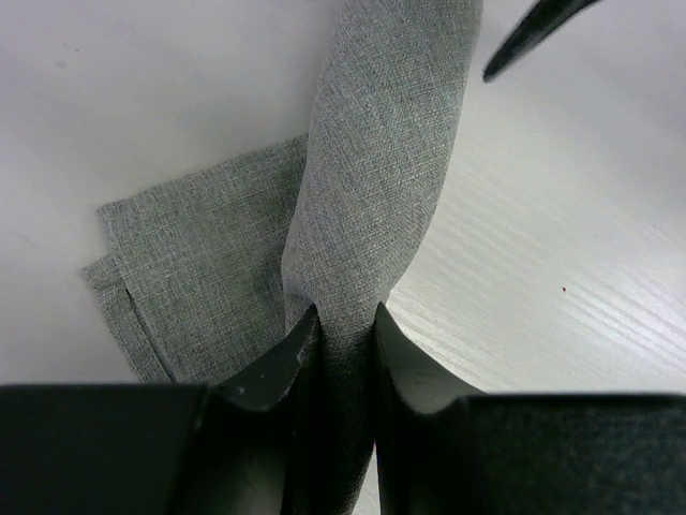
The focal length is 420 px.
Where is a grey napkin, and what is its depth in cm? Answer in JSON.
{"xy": [225, 251], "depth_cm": 15.5}
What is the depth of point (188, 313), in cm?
14.8
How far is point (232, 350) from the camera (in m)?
0.149
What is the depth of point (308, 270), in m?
0.129
